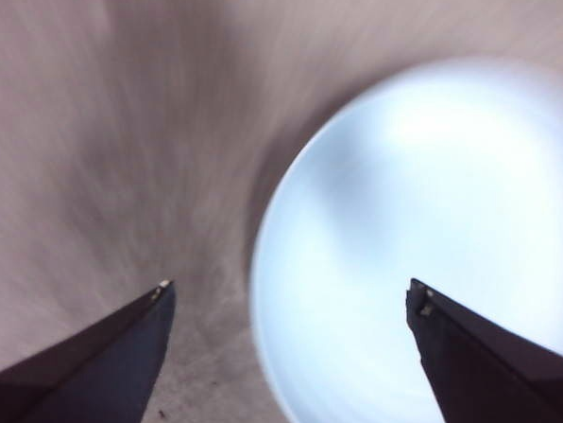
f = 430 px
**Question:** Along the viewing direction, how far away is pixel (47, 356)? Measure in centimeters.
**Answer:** 8.9 cm.

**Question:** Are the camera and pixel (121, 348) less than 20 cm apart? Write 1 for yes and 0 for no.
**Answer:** 1

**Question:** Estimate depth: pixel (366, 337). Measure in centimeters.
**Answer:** 23.8 cm.

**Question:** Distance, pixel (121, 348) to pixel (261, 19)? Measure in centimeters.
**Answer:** 21.5 cm.

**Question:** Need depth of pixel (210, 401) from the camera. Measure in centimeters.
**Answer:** 23.5 cm.

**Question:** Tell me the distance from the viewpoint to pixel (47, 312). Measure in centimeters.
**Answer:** 23.5 cm.

